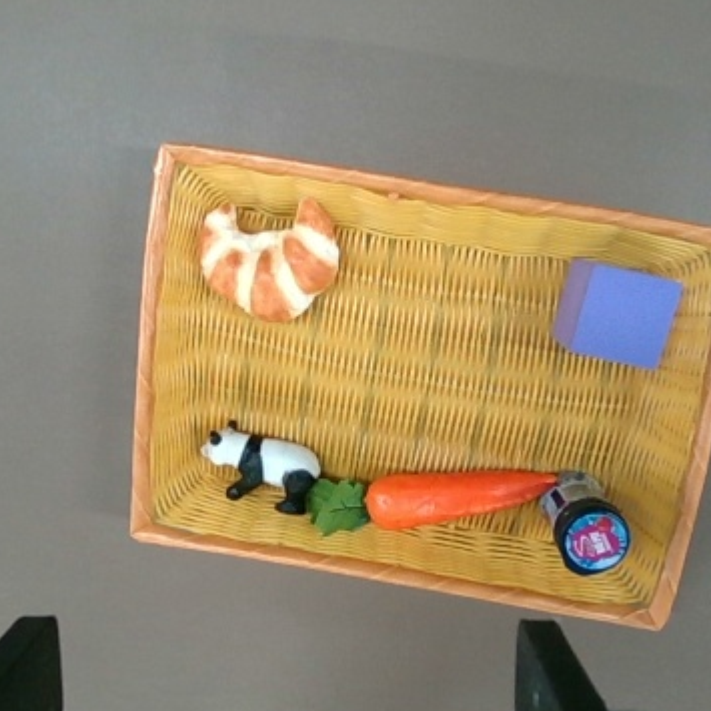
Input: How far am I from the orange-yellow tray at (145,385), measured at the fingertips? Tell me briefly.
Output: About 408 mm.
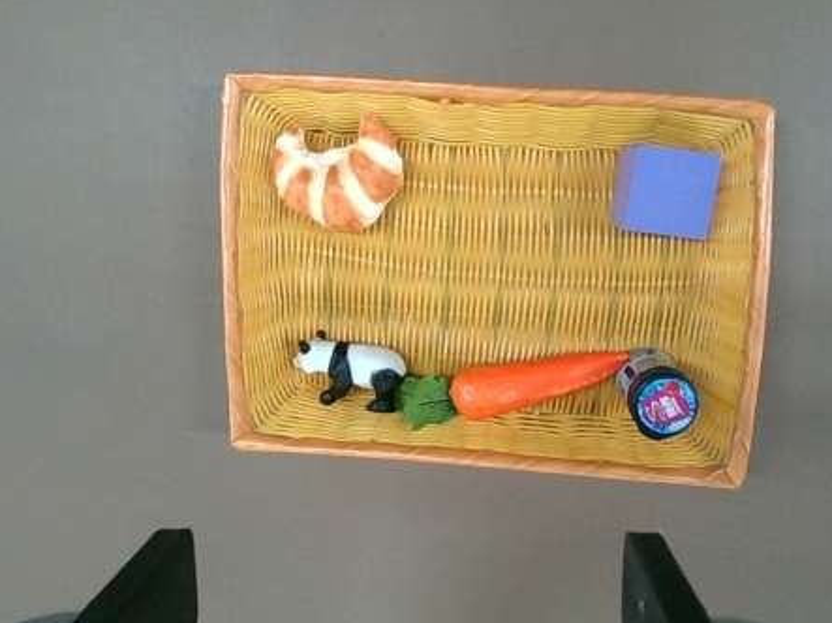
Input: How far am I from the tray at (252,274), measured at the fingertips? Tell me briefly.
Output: About 435 mm.
